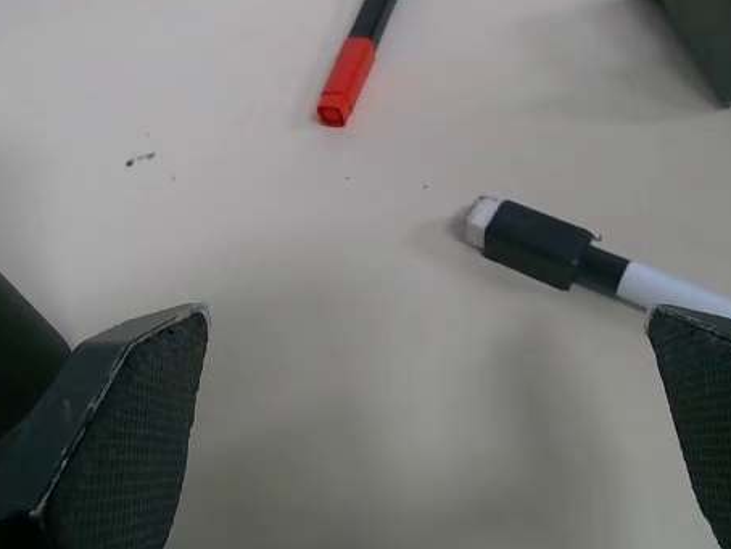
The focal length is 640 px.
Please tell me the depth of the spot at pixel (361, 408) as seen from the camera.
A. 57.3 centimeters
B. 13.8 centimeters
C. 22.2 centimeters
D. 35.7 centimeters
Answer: B. 13.8 centimeters
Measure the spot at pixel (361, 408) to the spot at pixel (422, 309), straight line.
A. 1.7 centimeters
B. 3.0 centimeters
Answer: B. 3.0 centimeters
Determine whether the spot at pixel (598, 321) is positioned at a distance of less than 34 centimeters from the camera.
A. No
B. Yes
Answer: B. Yes
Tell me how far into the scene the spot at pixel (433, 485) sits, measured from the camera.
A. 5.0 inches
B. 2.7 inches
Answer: A. 5.0 inches
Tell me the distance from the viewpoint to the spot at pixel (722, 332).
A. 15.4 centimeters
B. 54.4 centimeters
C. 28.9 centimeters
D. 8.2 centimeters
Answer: D. 8.2 centimeters
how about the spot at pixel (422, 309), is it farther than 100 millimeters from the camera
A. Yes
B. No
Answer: A. Yes
